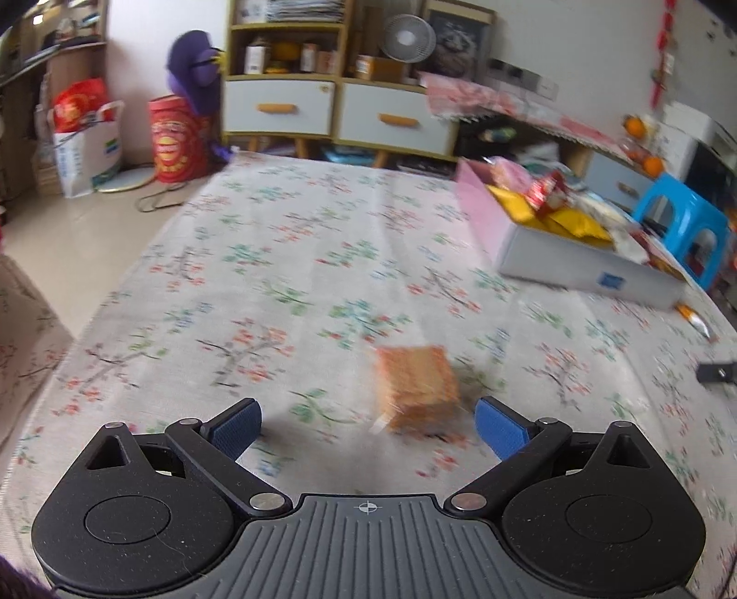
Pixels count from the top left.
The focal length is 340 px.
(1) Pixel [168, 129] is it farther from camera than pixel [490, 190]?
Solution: Yes
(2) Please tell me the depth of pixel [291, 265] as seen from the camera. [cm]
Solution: 25.1
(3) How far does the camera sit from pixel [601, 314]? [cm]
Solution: 25.3
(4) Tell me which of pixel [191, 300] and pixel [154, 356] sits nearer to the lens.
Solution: pixel [154, 356]
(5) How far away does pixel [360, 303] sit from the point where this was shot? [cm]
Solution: 22.9
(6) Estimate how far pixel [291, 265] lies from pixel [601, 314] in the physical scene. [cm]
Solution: 26.5
